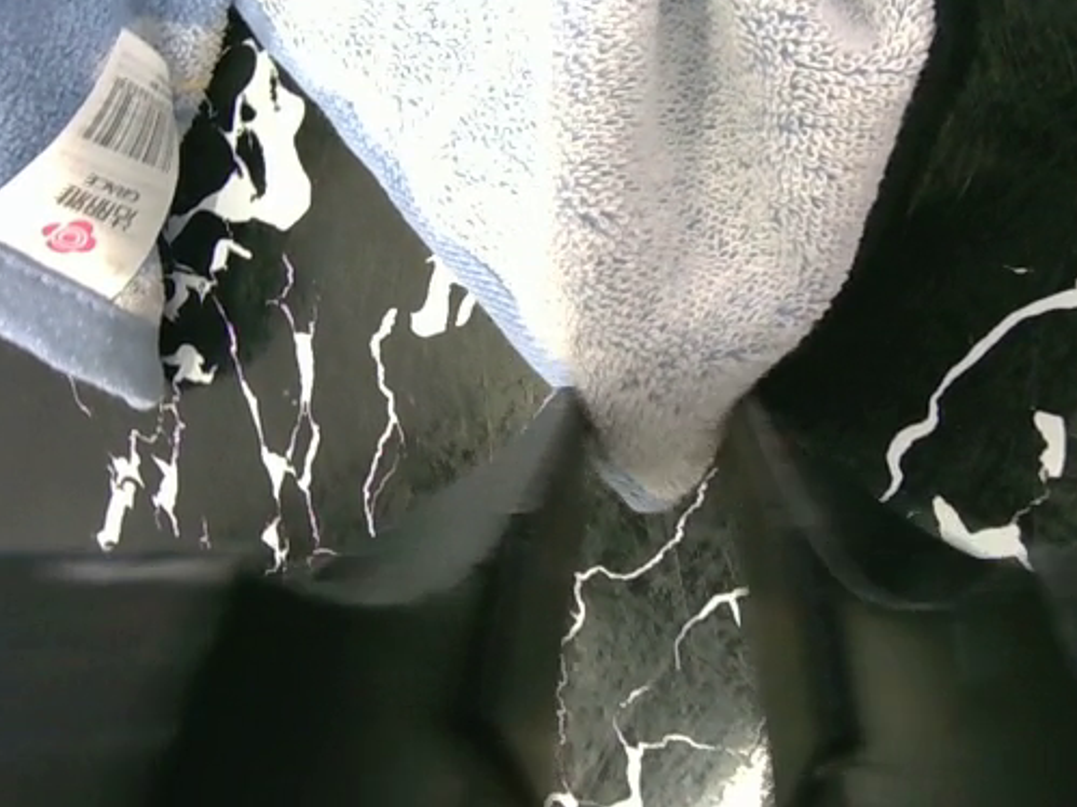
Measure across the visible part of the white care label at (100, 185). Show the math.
True size ~ 3.9 cm
Opposite edges: (36, 260), (171, 103)
Size in pixels = sqrt((171 - 36)**2 + (260 - 103)**2) = 207 px
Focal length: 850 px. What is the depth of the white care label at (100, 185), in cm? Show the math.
Depth = focal length * true size / size in pixels = 850 * 3.9 / 207 = 16.0 cm
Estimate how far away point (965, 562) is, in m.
0.077
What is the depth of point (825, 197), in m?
0.121
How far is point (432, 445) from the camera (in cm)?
18.3
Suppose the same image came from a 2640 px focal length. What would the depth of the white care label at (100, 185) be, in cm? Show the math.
Depth = focal length * true size / size in pixels = 2640 * 3.9 / 207 = 49.7 cm
